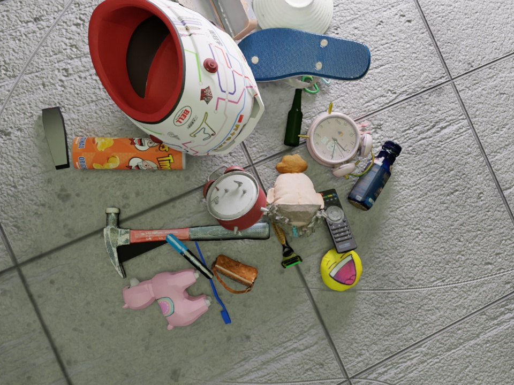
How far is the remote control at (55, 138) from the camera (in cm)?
97.7
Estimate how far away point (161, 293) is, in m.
0.93
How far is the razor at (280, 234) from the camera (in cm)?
103.0
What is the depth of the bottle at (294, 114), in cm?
104.6
